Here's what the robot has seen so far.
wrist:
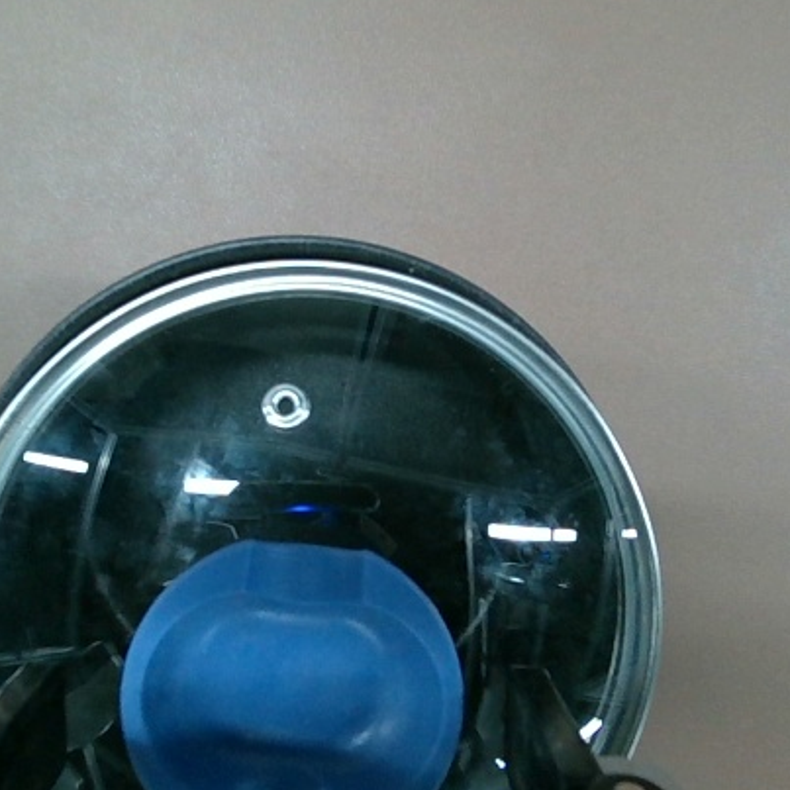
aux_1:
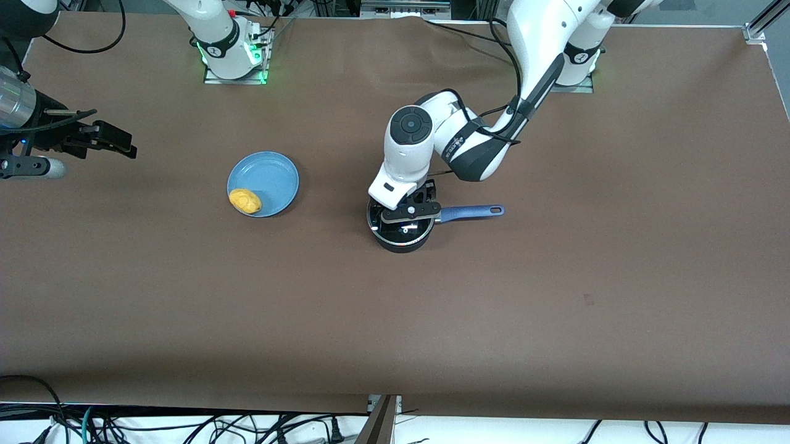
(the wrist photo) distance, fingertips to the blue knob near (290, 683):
1.5 inches
